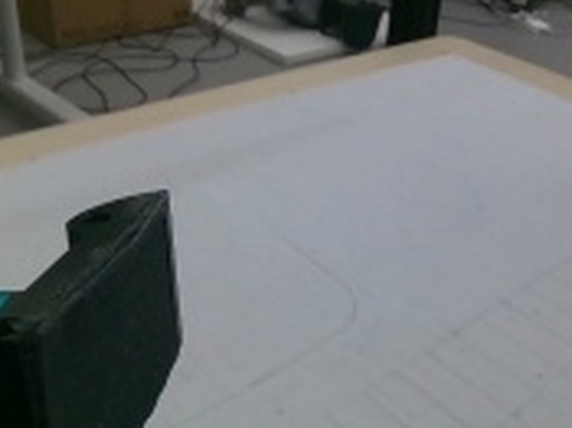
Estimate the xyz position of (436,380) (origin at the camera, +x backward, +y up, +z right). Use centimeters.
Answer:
(-29.8, -7.1, 6.4)

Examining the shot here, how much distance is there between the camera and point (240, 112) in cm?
51.7

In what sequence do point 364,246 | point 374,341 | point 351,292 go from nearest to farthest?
point 374,341, point 351,292, point 364,246

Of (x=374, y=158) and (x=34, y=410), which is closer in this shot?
(x=34, y=410)

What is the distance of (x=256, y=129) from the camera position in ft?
1.635

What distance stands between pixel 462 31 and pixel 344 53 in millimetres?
722

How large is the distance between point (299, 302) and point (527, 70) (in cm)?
45.6

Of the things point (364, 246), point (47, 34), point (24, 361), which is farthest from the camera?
point (47, 34)

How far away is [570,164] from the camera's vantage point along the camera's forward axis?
0.476 metres

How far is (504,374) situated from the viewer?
301 millimetres

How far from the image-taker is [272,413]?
0.282 metres

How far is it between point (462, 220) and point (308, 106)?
0.580 ft

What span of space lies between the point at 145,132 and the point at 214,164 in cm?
6.3

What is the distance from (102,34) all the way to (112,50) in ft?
0.279

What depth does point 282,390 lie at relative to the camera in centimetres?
29.2

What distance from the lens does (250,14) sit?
8.913ft

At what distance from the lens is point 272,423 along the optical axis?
10.92 inches

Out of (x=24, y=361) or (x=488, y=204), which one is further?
(x=488, y=204)

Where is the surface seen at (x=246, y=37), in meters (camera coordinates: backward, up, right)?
(-2.509, 0.622, -0.131)

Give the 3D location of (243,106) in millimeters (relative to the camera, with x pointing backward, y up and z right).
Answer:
(-530, 80, -30)

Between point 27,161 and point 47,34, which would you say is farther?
point 47,34

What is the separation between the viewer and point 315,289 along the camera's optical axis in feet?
1.145

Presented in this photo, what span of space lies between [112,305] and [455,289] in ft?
0.959
